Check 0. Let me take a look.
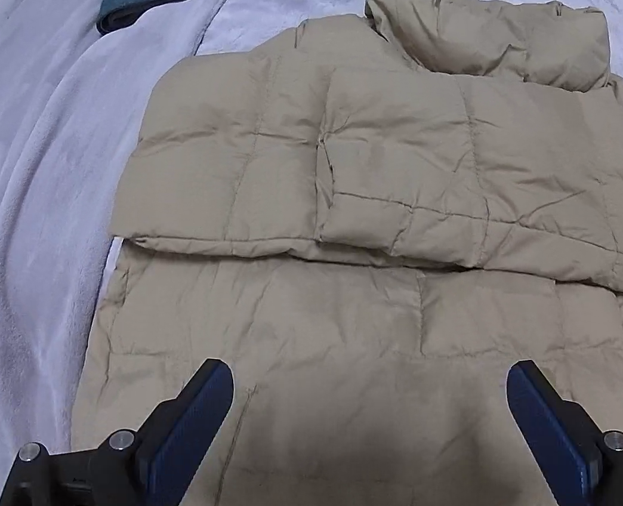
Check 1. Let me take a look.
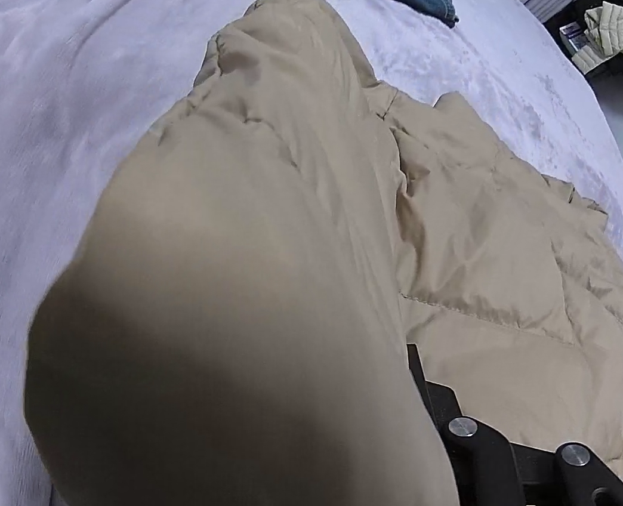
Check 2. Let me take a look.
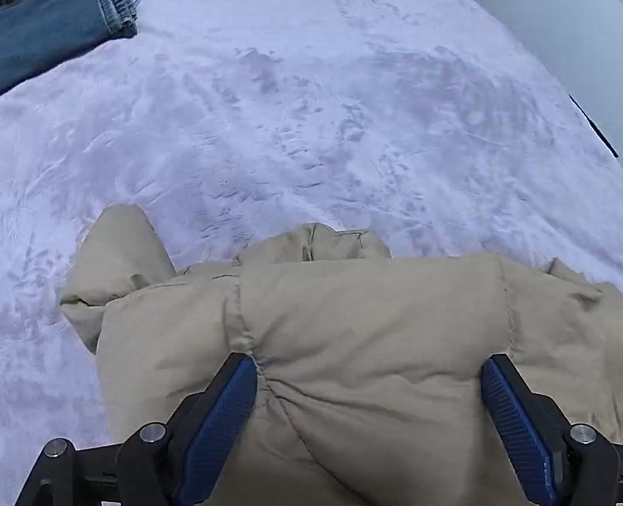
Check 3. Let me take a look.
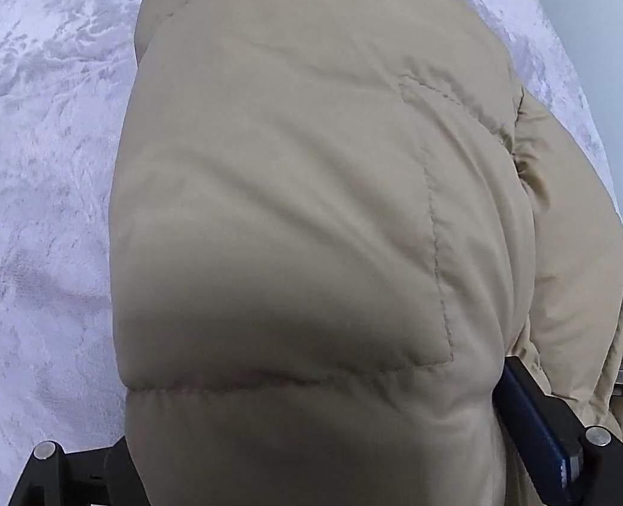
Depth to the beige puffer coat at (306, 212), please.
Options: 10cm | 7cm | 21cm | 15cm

7cm

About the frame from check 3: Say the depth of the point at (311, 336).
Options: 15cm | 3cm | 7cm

7cm

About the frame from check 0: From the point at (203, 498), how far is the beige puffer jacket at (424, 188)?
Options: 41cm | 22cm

22cm

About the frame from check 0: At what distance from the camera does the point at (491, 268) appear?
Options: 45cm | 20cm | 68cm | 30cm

20cm

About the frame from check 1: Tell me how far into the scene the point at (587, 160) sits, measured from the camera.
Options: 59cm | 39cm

59cm

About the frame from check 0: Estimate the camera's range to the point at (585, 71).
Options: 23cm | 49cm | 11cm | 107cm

23cm

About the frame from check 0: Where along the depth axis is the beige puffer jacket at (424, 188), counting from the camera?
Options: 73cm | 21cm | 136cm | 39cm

21cm

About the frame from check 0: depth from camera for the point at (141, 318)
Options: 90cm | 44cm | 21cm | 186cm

21cm

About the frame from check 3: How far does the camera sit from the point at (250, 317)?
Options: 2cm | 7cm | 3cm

7cm

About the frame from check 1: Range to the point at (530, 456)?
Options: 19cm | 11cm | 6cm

6cm

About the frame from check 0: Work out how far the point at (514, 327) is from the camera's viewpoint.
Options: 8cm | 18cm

18cm

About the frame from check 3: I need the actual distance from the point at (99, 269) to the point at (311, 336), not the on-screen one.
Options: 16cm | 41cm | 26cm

16cm

